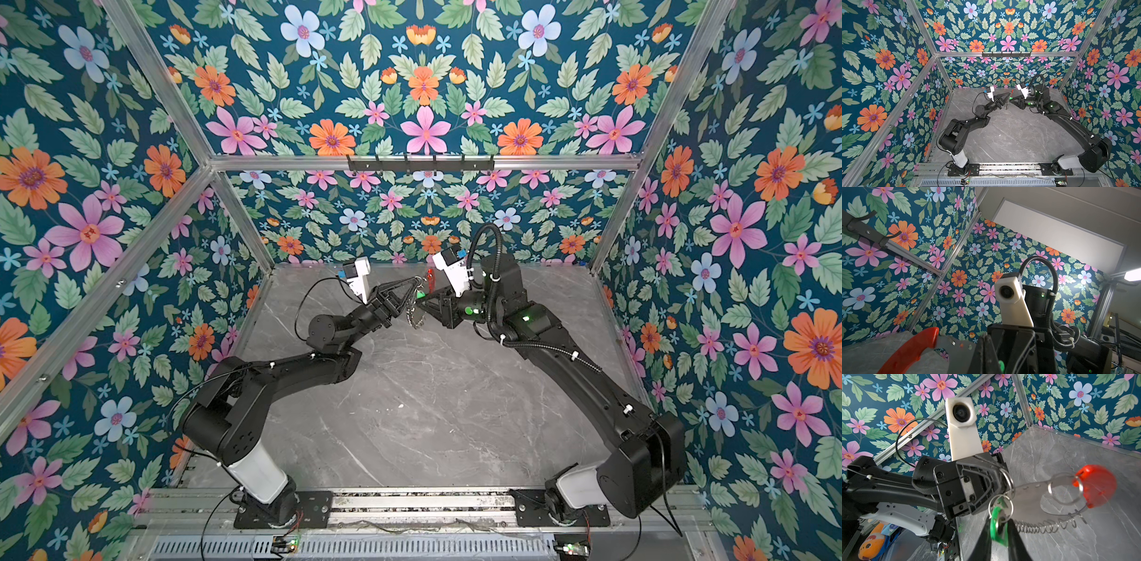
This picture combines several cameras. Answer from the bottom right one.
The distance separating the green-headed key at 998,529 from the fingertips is 0.018 meters.
